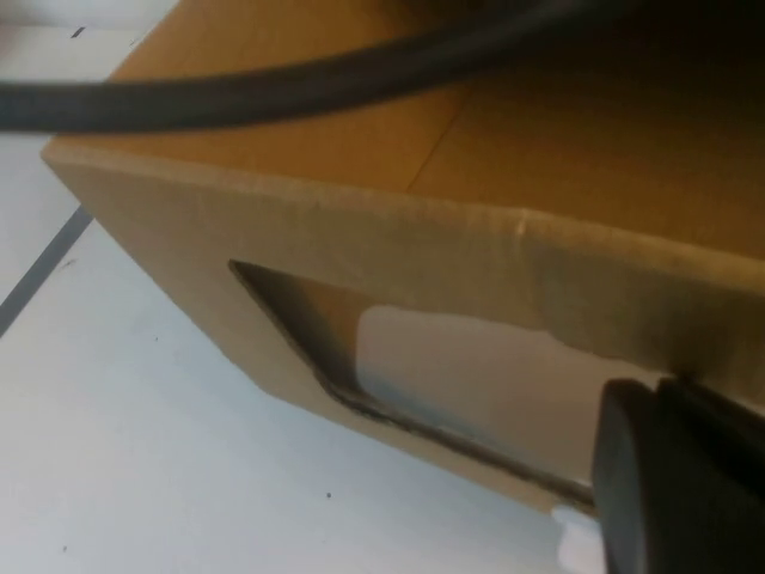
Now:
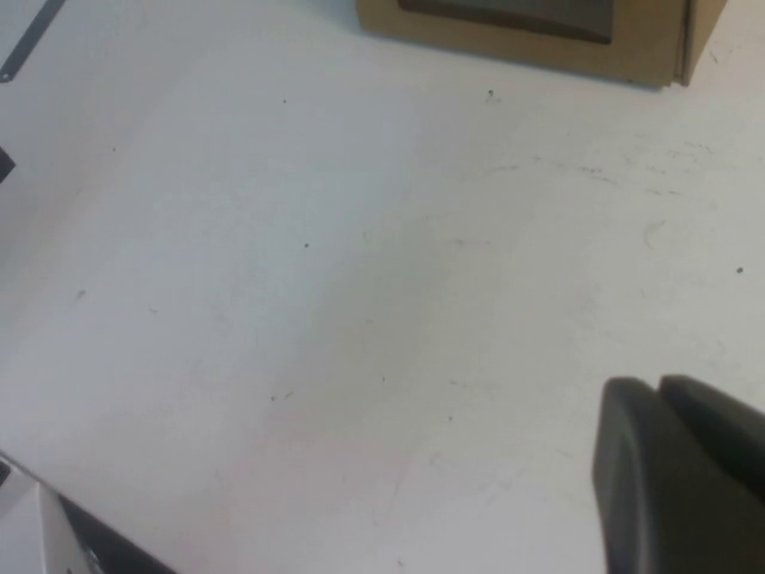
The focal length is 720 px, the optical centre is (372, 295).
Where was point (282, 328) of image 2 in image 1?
out of view
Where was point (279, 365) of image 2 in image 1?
out of view
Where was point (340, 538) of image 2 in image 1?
out of view
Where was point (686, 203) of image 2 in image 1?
out of view
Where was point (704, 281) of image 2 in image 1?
out of view
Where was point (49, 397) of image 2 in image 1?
out of view
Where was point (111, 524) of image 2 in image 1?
out of view
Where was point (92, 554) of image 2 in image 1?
out of view
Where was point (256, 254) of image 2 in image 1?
out of view
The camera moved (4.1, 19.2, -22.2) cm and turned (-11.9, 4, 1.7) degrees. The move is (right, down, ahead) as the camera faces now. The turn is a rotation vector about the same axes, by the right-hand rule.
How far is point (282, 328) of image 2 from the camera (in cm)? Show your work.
Same point in image 1: out of view, so can't triangulate
Depth ≈ 52.0 cm
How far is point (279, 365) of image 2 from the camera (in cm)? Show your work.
Same point in image 1: out of view, so can't triangulate
Depth ≈ 50.6 cm
